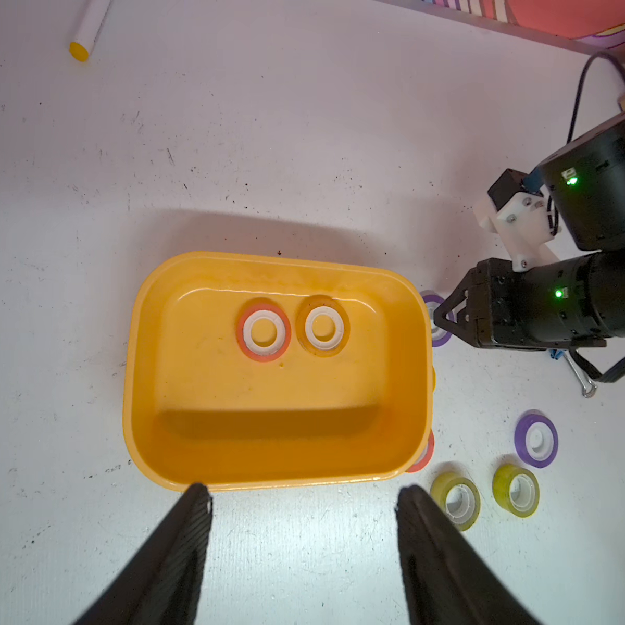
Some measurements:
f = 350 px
Compute the distance along the gripper's forward axis from the finger tips to the amber roll at pixel (323, 326).
Answer:
About 241 millimeters
gap between jaw tips and the red-orange roll at pixel (263, 331)?
Answer:
About 244 millimeters
How far does the amber roll at pixel (323, 326) sit to either side of the jaws?
Answer:
Right 22 millimeters
